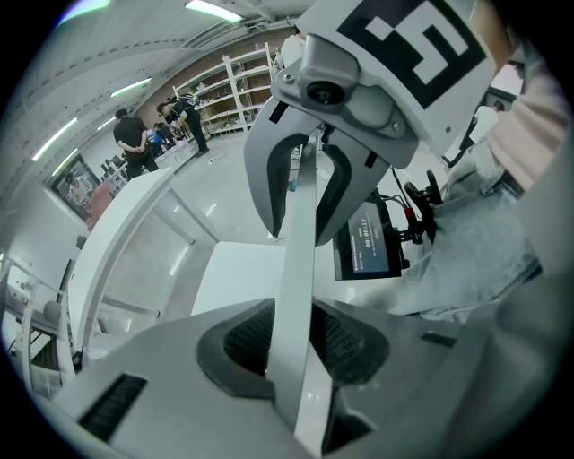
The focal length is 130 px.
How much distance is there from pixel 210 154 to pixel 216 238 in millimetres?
2614

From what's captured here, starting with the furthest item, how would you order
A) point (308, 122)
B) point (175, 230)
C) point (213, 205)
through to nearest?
1. point (213, 205)
2. point (175, 230)
3. point (308, 122)

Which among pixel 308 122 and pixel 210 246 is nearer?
pixel 308 122

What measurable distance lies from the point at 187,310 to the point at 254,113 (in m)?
4.686

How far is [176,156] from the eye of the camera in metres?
2.184

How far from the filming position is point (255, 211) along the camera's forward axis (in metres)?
1.318

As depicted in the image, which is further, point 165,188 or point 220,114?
point 220,114

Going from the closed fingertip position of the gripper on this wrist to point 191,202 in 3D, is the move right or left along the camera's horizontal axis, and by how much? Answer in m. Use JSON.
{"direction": "left", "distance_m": 0.519}

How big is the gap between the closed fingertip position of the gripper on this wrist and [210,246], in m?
1.276

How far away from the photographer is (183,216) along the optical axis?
1436 millimetres

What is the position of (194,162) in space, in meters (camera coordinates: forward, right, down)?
(2.348, -2.015, -1.458)

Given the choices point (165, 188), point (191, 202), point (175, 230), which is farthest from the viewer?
point (175, 230)

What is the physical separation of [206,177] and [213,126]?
2942 mm

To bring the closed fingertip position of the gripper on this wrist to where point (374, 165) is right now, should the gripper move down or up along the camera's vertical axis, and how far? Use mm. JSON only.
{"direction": "up", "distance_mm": 98}

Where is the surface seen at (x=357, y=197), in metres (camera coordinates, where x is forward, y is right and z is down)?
(0.088, 0.049, -0.024)

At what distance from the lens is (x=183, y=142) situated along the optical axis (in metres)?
2.304

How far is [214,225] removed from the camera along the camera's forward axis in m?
1.278

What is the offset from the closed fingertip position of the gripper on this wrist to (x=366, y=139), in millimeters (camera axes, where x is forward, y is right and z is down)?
(-42, 41, -111)

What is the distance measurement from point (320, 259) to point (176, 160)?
3411 millimetres

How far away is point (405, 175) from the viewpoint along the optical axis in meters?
1.430

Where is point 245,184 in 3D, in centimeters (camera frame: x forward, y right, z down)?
(160.0, -54.6, -58.8)

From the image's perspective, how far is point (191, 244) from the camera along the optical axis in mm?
1178

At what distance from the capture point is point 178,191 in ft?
1.714

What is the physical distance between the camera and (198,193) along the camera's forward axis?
5.407 feet

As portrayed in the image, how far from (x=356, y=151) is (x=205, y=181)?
7.438ft

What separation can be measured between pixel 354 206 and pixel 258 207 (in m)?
0.073

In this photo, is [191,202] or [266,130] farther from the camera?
[191,202]
